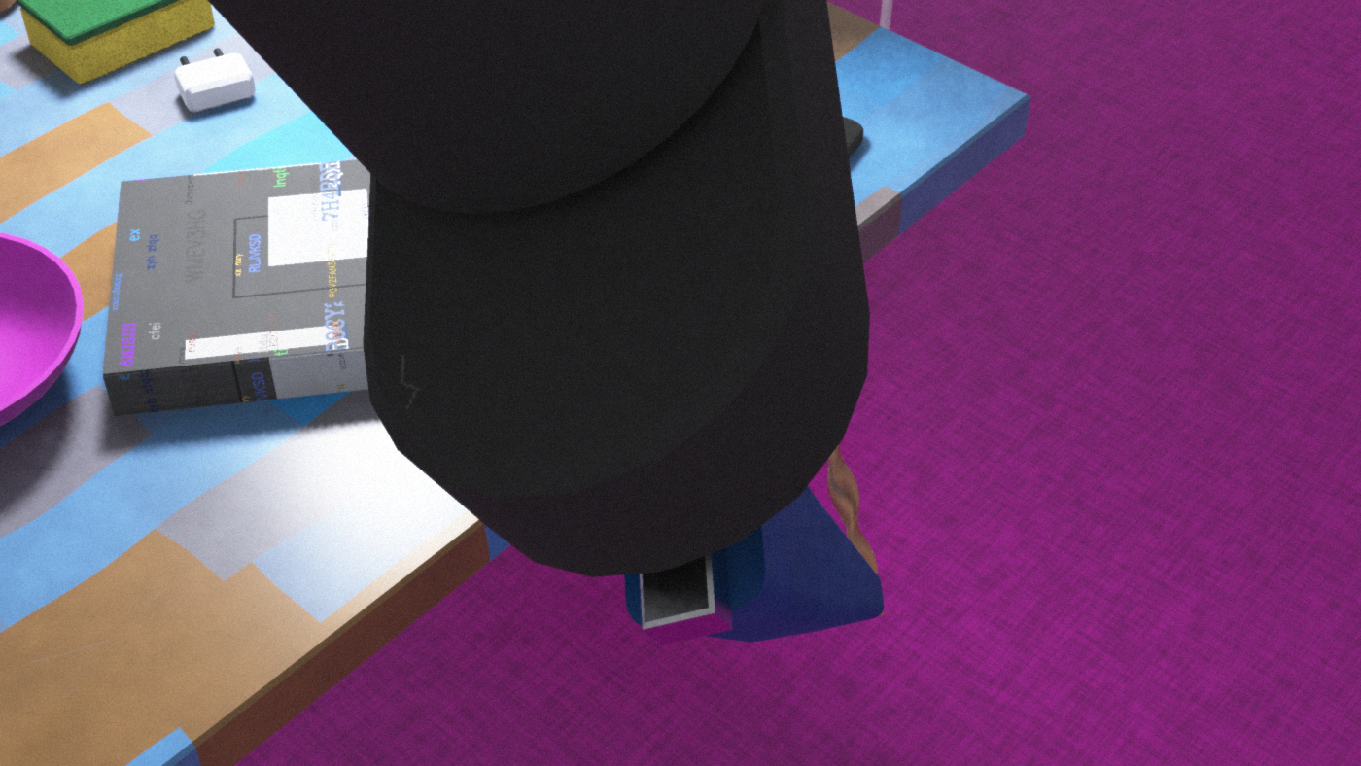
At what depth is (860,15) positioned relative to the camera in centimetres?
275.2

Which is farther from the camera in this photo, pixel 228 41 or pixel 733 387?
pixel 228 41

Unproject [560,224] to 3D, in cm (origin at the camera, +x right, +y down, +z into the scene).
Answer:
(-1.3, -1.7, 19.0)

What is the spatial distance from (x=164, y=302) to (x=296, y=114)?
0.186m

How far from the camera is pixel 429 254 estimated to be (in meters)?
0.195

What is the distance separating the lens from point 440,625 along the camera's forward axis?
74.63 inches

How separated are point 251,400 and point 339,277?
7.1cm

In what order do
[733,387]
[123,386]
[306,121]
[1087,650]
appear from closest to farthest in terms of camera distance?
[733,387] < [123,386] < [306,121] < [1087,650]

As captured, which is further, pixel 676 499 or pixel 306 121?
pixel 306 121

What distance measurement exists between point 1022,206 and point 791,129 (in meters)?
2.287

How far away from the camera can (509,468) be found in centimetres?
17.7

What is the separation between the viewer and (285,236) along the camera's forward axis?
84.7 cm

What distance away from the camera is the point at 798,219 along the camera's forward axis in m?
0.179

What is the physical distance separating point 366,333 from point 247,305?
0.639 m

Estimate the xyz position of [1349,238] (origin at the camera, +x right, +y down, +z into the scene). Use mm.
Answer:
(897, -193, 2375)

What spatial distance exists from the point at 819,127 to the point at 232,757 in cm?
56.2

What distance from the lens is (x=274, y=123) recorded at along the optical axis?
0.954 m

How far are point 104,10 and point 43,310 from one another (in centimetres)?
22.7

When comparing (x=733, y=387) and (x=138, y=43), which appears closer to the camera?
(x=733, y=387)

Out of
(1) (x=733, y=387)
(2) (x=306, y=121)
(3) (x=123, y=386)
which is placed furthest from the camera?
(2) (x=306, y=121)

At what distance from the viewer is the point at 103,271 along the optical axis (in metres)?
0.866

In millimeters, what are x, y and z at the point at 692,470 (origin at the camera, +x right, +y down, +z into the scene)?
(1, 9, 176)

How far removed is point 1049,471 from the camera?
2065 mm
